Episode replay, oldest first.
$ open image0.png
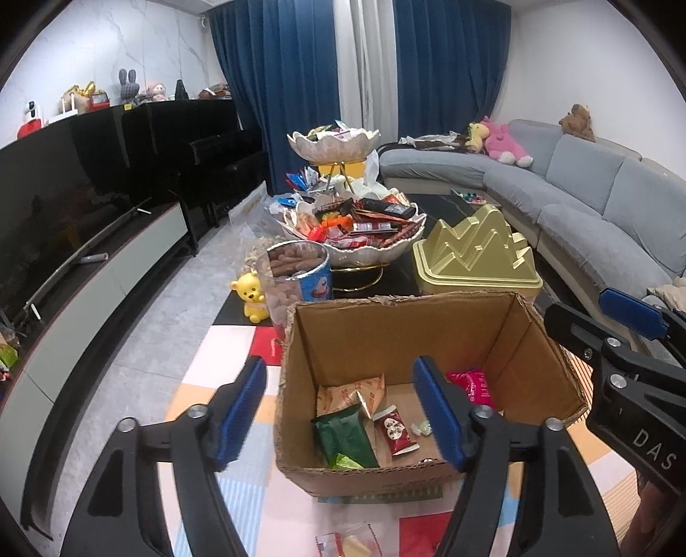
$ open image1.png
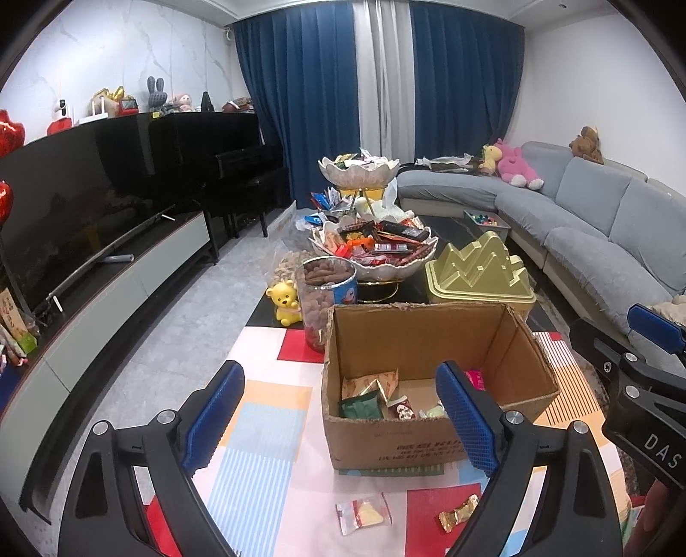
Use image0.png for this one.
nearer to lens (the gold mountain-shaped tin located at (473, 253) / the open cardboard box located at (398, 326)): The open cardboard box.
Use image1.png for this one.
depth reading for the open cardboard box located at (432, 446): 0.219 m.
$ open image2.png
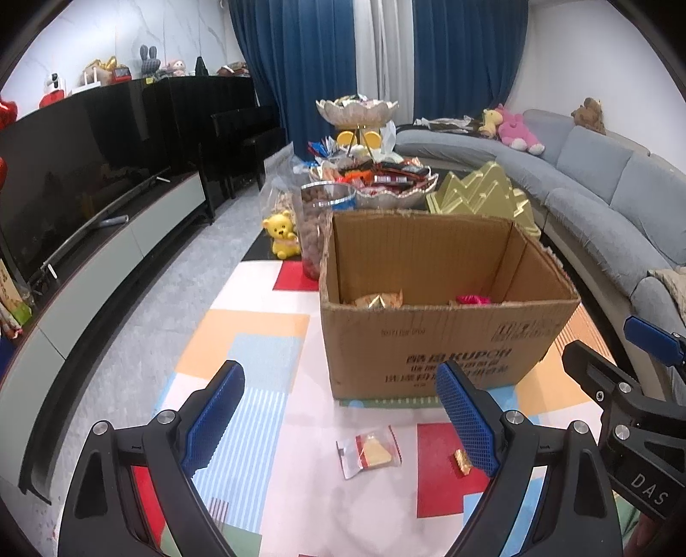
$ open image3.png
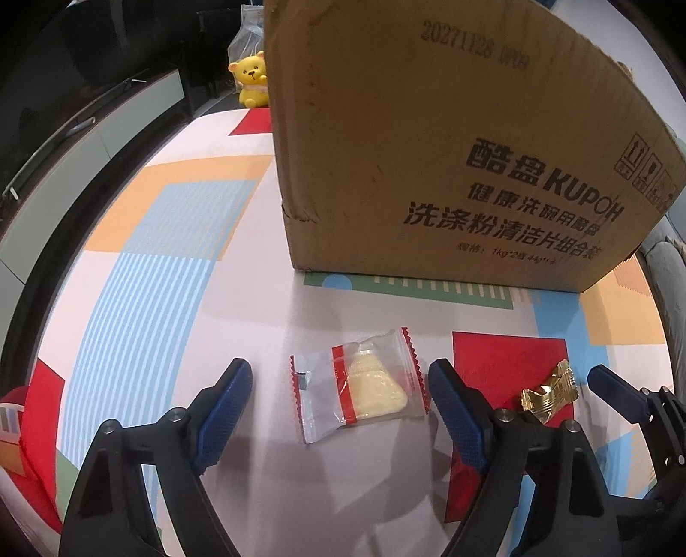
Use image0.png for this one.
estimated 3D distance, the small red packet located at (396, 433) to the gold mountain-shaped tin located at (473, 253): 0.254 m.
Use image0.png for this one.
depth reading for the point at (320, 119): 2.085 m.
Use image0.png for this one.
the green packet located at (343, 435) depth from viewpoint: 0.237 m.
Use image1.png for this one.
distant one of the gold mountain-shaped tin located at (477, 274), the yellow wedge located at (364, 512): The gold mountain-shaped tin.
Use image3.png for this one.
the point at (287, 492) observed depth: 0.093 m.
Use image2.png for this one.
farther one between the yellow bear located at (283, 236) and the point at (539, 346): The yellow bear located at (283, 236).
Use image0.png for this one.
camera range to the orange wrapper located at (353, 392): 0.266 m.
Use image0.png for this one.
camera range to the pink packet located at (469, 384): 0.268 m.
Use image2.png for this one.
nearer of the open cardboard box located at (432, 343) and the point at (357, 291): The open cardboard box located at (432, 343).
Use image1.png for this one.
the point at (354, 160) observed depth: 0.563 m.
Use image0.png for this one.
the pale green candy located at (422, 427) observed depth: 0.265 m.
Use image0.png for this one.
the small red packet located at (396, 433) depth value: 0.253 m.
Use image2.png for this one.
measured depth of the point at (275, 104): 2.115 m.
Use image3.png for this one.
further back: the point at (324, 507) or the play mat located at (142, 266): The play mat located at (142, 266).
